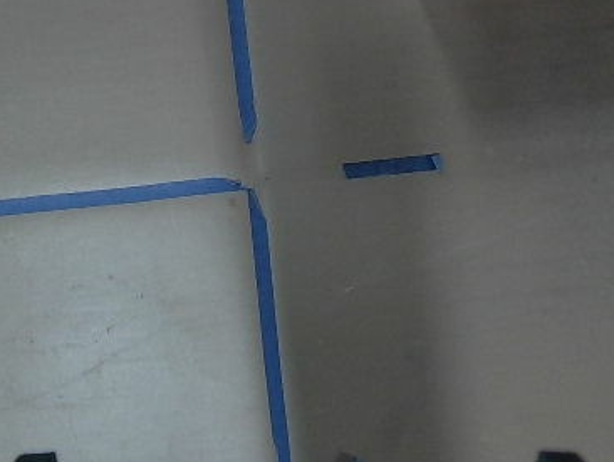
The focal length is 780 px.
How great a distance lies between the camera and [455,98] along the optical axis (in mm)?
488

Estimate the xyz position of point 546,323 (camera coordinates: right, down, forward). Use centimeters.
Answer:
(15.0, 5.8, 51.1)

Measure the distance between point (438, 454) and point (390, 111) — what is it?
22.1 cm

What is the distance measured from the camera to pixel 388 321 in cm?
50.3

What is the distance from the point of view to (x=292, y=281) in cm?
49.5

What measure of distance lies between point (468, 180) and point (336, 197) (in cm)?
8.3

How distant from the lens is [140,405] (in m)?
0.50

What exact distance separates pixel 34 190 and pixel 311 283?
0.601 ft

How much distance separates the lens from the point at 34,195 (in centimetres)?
47.5

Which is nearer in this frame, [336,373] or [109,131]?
[109,131]

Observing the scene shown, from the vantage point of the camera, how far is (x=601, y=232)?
0.51 meters

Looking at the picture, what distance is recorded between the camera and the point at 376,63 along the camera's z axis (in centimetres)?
48.1

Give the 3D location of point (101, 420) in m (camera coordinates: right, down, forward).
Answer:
(-0.131, 0.121, 0.496)

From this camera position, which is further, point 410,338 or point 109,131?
point 410,338

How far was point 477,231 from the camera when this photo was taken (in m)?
0.50

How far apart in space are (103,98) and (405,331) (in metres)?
0.24

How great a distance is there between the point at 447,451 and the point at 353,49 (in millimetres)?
262

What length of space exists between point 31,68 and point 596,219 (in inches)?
14.37

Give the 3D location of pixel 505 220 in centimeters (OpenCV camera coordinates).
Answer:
(12.4, -0.7, 50.0)

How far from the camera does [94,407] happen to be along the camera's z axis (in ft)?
1.62
